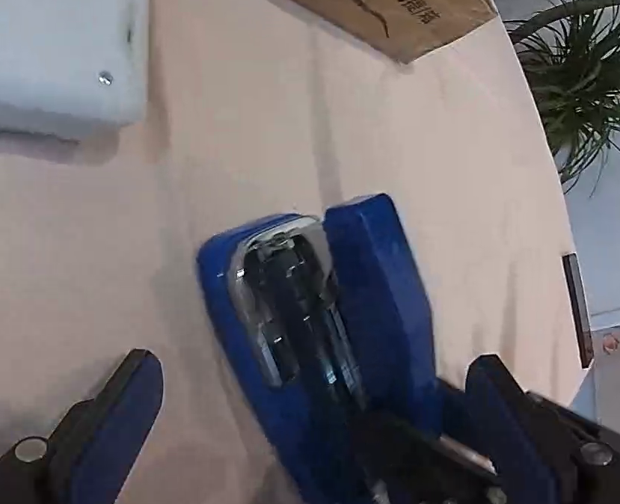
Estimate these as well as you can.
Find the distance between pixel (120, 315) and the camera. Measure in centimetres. 11.7
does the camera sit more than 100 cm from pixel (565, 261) no
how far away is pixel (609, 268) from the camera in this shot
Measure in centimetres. 147.4
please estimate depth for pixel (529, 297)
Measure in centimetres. 40.4
